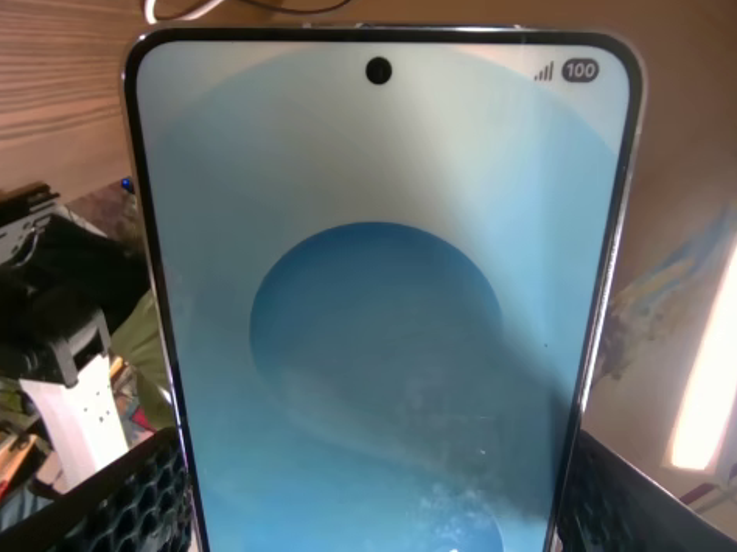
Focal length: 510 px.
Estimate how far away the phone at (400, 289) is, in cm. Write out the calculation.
Actual size ≈ 7.3 cm
Edge pixels: (154, 289), (607, 289)
Apparent size = 607 - 154 = 453 px
Distance = focal length · actual size / apparent size = 510 · 7.3 / 453 = 8.2 cm
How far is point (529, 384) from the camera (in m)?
0.087
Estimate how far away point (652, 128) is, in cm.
83.4
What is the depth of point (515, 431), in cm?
9.0
